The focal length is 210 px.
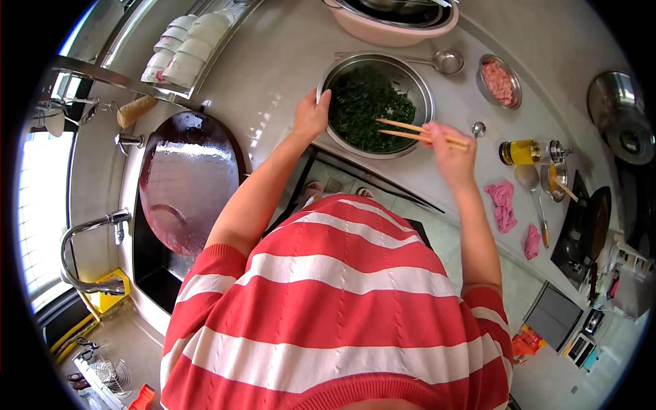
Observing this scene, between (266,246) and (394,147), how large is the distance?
330mm

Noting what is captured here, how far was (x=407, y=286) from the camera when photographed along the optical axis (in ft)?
0.631

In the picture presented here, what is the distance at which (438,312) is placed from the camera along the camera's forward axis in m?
0.172

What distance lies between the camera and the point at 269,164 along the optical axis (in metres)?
0.318

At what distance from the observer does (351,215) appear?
1.010 feet

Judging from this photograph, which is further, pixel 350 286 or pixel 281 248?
pixel 281 248

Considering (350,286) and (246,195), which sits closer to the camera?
(350,286)

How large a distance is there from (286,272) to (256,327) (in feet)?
0.208

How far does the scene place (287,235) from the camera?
0.746 feet

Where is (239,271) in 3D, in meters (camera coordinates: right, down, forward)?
(-0.114, 0.065, 0.214)

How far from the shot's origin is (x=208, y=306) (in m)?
0.149

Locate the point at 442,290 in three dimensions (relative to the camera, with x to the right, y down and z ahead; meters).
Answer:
(0.112, 0.084, 0.201)

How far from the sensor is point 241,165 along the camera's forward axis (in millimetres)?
425

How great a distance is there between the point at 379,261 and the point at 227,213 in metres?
0.220

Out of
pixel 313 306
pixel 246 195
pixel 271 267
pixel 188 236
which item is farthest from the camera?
pixel 188 236

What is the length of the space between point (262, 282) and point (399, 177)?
383 millimetres

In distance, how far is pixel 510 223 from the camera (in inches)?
18.81

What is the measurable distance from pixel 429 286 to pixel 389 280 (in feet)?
0.160

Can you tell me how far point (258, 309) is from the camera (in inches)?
5.79

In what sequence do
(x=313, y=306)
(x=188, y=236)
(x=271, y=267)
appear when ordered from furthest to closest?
1. (x=188, y=236)
2. (x=271, y=267)
3. (x=313, y=306)

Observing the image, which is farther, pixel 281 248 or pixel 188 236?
pixel 188 236

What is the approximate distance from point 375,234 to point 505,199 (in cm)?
43.0

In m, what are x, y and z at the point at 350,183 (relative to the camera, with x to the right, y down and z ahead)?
(0.061, -0.185, 1.259)
